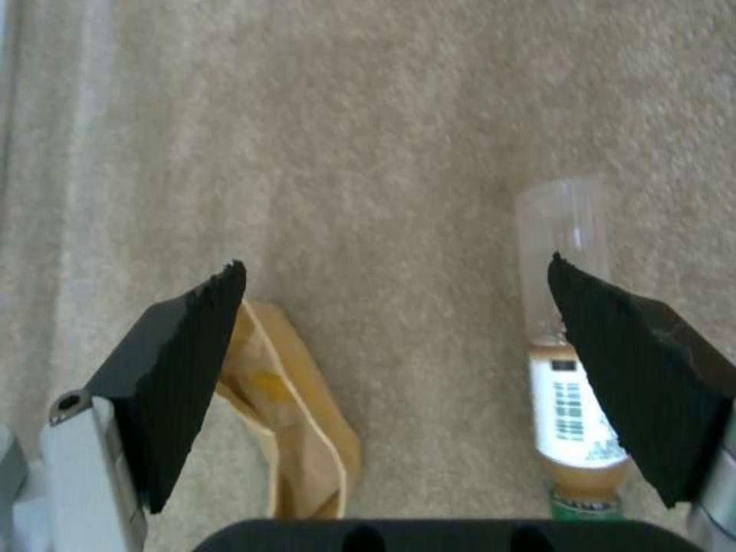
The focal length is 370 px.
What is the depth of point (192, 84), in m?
0.421
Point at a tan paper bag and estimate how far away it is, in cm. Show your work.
Position in the image: (298, 429)
Opposite edges: (248, 427), (330, 391)
Size in pixels = √((330 − 248)² + (427 − 391)²) = 90 px
True size ≈ 6.9 cm
Distance from the camera = focal length × true size / size in pixels = 370 × 6.9 / 90 = 28.4 cm
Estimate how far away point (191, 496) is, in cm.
40.1
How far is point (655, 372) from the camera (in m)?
0.082
